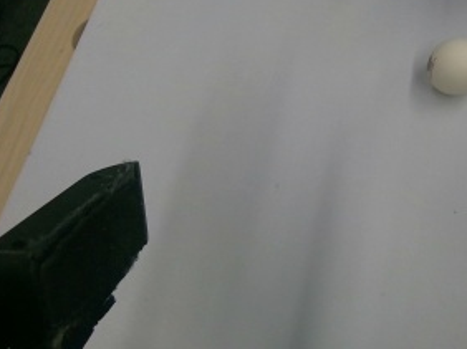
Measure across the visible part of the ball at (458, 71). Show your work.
Physical size ≈ 3.9 cm
Opposite edges: (458, 38), (458, 95)
Apparent size = 95 - 38 = 57 px
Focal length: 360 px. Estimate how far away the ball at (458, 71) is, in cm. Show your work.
Distance from the camera = focal length * physical size / apparent size = 360 * 3.9 / 57 = 24.6 cm
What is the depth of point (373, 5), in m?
0.319
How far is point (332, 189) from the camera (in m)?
0.270
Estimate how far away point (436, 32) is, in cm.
29.7
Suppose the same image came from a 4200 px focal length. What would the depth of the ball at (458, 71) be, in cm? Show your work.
Distance from the camera = focal length * physical size / apparent size = 4200 * 3.9 / 57 = 287.4 cm
